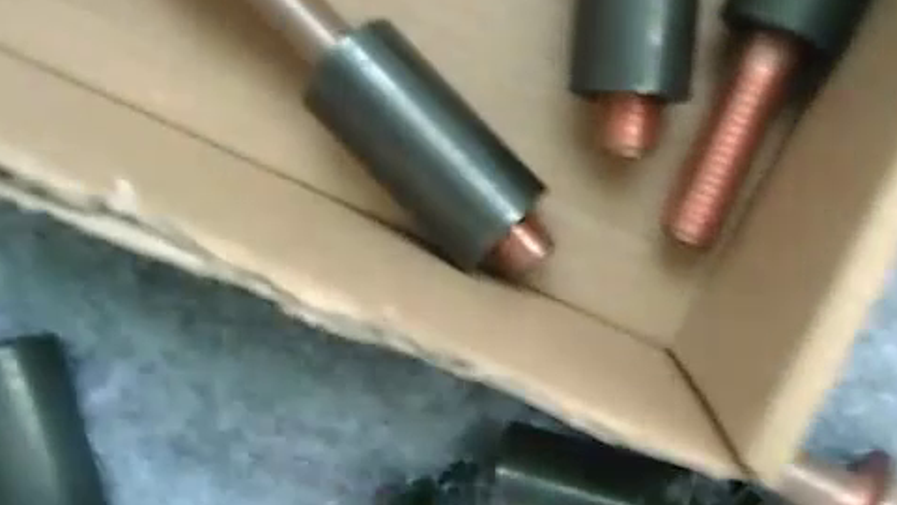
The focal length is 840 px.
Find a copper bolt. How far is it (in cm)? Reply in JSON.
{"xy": [768, 62], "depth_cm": 11.8}
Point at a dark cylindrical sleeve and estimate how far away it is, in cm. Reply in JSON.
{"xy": [378, 94], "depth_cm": 11.5}
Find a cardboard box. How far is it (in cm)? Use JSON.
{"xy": [133, 105], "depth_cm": 13.4}
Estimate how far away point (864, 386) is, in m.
0.139
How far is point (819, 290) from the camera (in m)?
0.091
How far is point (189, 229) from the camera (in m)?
0.090
